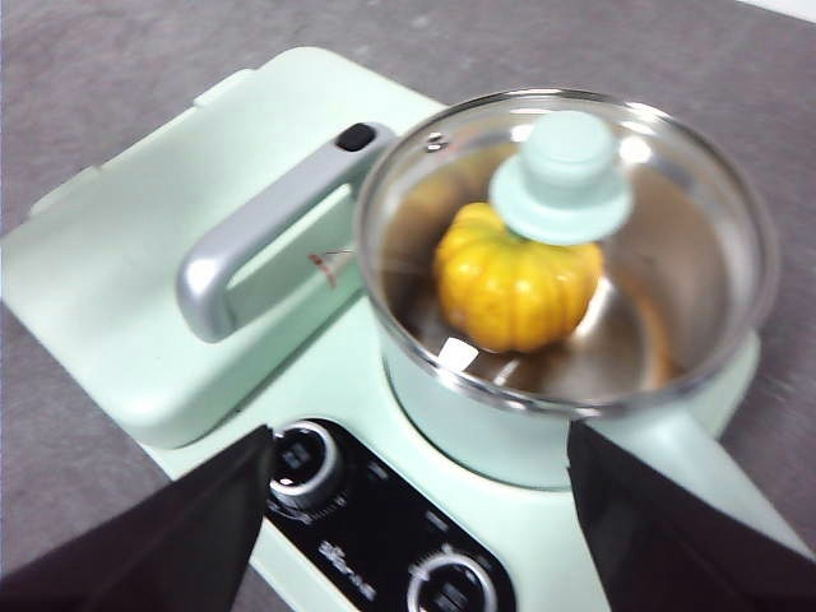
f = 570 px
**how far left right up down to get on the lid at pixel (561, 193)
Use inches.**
1.9 inches right, 1.5 inches up

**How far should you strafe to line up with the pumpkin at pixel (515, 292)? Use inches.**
1.7 inches right

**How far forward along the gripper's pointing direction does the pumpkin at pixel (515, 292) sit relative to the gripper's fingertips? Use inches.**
5.5 inches

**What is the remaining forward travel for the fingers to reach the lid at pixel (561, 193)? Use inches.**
3.5 inches

